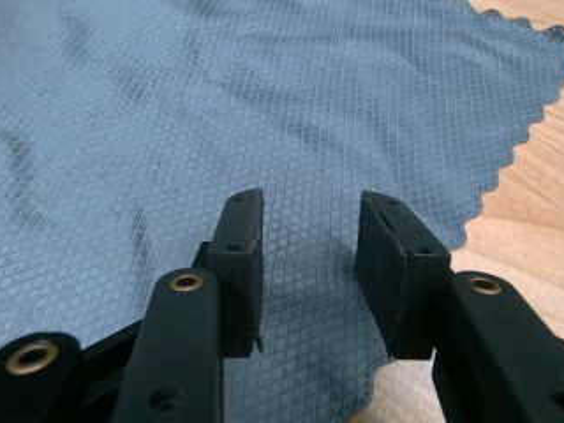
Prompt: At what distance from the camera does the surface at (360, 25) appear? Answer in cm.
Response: Looks like 17.0 cm.

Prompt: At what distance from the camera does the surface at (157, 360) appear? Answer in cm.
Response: Looks like 5.1 cm.

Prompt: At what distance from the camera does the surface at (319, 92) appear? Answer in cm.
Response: Looks like 14.7 cm.

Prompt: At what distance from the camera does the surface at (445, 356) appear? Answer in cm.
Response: Looks like 6.7 cm.

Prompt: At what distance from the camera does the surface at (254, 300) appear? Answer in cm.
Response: Looks like 7.5 cm.

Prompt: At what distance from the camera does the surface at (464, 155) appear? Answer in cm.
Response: Looks like 13.3 cm.

